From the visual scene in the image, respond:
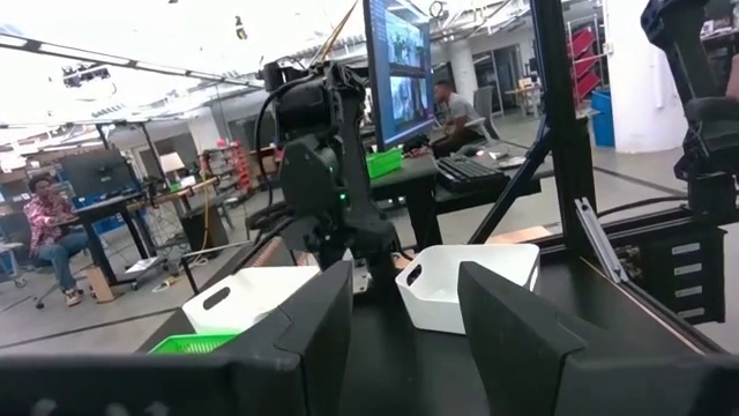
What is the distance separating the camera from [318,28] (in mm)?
4442

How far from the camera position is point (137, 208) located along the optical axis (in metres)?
3.63

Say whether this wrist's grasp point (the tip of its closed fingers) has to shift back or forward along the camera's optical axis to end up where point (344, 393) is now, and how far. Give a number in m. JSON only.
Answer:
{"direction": "forward", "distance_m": 0.371}

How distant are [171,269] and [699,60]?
4005 mm

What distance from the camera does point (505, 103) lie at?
14.938ft

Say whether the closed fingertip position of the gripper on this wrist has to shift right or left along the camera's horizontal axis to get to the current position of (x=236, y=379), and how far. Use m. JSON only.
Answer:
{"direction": "left", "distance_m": 0.024}

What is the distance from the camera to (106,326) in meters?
2.84

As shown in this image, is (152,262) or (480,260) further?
(152,262)

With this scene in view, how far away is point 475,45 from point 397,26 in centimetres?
393.6

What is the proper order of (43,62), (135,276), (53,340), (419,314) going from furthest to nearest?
(43,62)
(135,276)
(53,340)
(419,314)

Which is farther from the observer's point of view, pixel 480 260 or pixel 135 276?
pixel 135 276

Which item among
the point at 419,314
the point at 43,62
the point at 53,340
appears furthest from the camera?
the point at 43,62

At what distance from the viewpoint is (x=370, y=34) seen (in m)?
0.85

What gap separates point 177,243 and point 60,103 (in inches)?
83.06

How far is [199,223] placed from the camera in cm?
367.4

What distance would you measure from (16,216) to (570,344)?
5167mm

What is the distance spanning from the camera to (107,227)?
3746mm

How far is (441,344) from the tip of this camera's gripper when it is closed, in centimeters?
45.6

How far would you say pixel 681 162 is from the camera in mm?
658

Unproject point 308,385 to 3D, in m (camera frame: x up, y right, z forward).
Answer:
(-0.029, -0.011, 0.061)

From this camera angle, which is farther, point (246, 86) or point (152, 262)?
point (246, 86)

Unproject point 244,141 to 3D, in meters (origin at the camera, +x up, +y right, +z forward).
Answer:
(0.919, -1.699, 4.924)

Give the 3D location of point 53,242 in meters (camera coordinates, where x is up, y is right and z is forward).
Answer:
(-0.297, -3.073, 3.558)

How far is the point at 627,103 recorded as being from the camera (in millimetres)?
3546

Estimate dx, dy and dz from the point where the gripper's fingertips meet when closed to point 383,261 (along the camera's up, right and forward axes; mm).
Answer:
(-76, 10, 595)

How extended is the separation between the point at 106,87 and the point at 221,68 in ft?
4.25

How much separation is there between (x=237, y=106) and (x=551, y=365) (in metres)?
5.33
